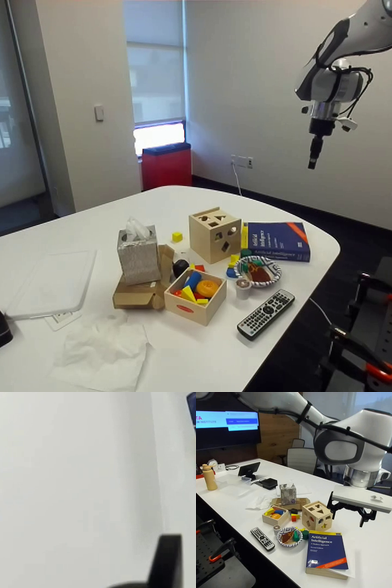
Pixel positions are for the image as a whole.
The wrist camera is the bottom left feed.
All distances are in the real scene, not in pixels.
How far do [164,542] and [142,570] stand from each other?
16.18 inches

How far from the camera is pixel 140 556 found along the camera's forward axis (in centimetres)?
54.2

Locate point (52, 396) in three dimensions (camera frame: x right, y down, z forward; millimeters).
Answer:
(-40, -87, 485)

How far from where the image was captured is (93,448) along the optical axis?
499 mm

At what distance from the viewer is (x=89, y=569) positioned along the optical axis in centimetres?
56.1

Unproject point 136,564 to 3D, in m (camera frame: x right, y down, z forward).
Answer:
(0.043, 0.083, 0.548)

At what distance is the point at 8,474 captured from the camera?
0.530 metres

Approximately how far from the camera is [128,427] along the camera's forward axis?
482 millimetres

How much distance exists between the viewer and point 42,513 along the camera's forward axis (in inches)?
21.32

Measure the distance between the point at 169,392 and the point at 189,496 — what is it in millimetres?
104

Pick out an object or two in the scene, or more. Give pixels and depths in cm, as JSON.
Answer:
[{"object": "white sheet", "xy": [176, 453], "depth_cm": 43.5}]

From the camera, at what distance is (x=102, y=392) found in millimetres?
473

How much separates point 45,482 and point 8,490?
1.53 inches

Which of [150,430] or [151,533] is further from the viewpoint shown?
[151,533]

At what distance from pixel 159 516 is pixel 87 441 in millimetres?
106

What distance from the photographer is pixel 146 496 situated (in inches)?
20.08
